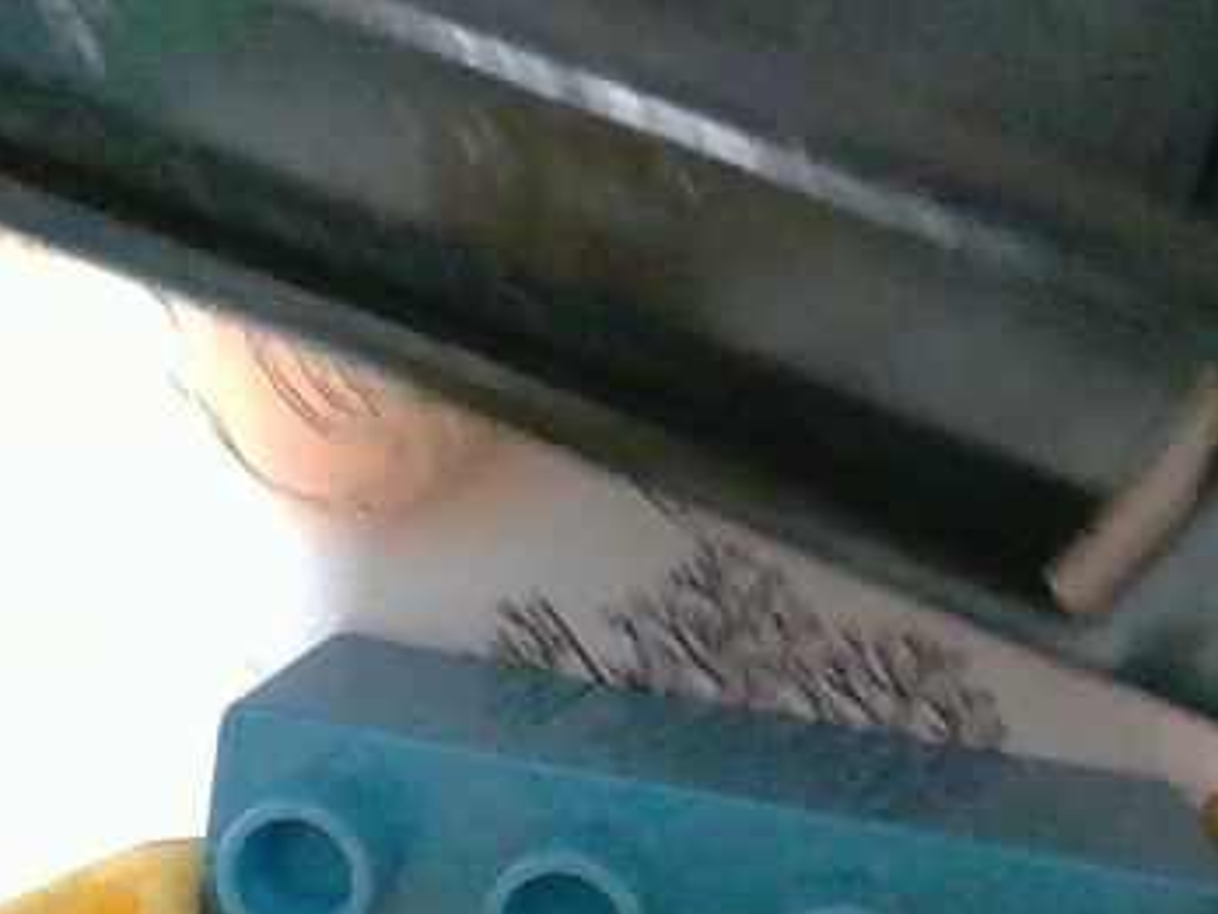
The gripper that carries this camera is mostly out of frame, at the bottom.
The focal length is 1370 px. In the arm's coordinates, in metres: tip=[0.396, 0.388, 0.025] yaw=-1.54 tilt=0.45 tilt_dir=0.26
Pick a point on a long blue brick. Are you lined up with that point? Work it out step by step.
Long blue brick: at (701, 898)
Spot straight below the gripper: (692, 908)
Offset right in the picture ≈ 0.002 m
Offset up in the picture ≈ 0.007 m
Picture right, in the arm's axes = (cos(yaw), sin(yaw)) = (cos(-1.54), sin(-1.54)) = (0.031, -1.000)
Picture up, in the arm's axes = (-sin(yaw), cos(yaw)) = (1.000, 0.031)
Move = offset right × picture right + offset up × picture up = 0.002 × (0.031, -1.000) + 0.007 × (1.000, 0.031) = (0.007, -0.002) m
Goal = tip + move = (0.396, 0.388) + (0.007, -0.002) = (0.403, 0.386) m
Distance to move = √(0.007² + (-0.002)²) = 0.007 m
Lined up (within 0.02 m)? 0.007 < 0.02, so yes
